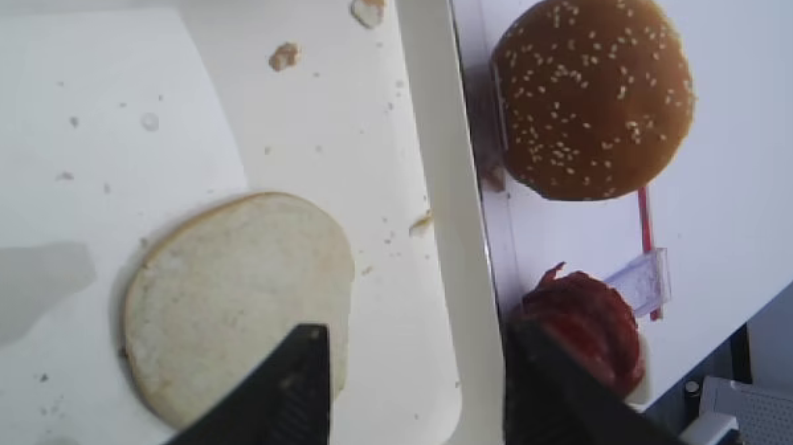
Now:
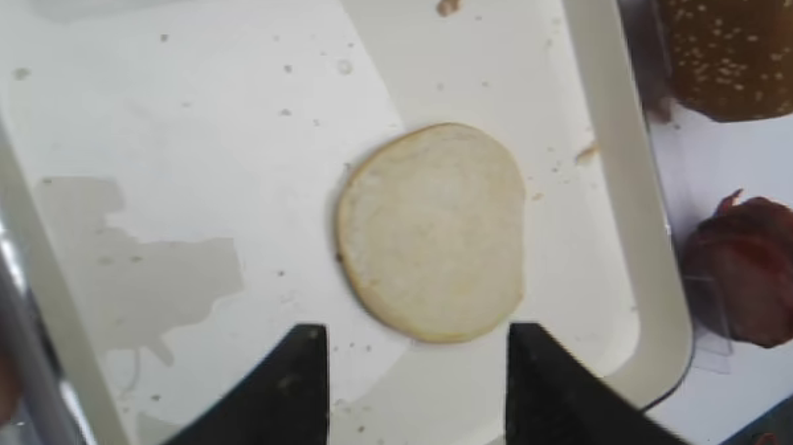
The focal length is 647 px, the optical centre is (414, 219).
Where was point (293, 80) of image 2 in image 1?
[75, 134]
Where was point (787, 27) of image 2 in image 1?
[618, 118]
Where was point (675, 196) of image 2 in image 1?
[503, 266]
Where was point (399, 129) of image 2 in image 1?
[212, 196]
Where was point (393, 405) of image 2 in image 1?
out of view
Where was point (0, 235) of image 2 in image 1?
out of view
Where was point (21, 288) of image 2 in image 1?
out of view
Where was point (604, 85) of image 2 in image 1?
[442, 155]
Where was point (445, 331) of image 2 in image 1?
hidden
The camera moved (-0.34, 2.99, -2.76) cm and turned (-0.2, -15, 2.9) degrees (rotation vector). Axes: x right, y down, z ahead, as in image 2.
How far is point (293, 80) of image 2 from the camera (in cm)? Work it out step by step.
In image 1: (75, 134)
Lens distortion: small
With the camera's turn undone = (75, 134) rotated by (0.2, 15, -2.9) degrees = (265, 151)
Disparity in y = 151 − 80 = 71 px
Pixels from centre = 151 − 219 = -68 px
Depth = (focal length × move down − pixels from centre × move ahead) / disparity = (647 × 2.99 − (-68) × (-2.76)) / 71 = (1934.53 − 187.68) / 71 = 1746.85 / 71 = 24.6 cm
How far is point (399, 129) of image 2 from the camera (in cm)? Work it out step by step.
In image 1: (212, 196)
Lens distortion: small
With the camera's turn undone = (212, 196) rotated by (0.2, 15, -2.9) degrees = (387, 200)
Disparity in y = 200 − 129 = 71 px
Pixels from centre = 200 − 219 = -19 px
Depth = (focal length × move down − pixels from centre × move ahead) / disparity = (647 × 2.99 − (-19) × (-2.76)) / 71 = (1934.53 − 52.44) / 71 = 1882.09 / 71 = 26.5 cm
